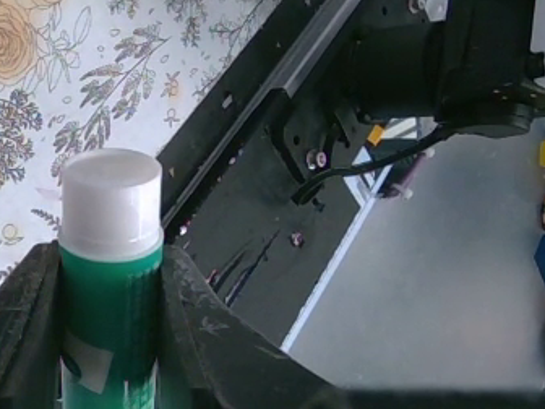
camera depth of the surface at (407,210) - 589 mm
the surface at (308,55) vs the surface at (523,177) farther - The surface at (523,177)
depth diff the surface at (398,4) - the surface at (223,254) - 123 mm
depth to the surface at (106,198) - 115 mm
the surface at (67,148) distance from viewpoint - 337 mm
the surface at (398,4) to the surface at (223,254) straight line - 250 mm
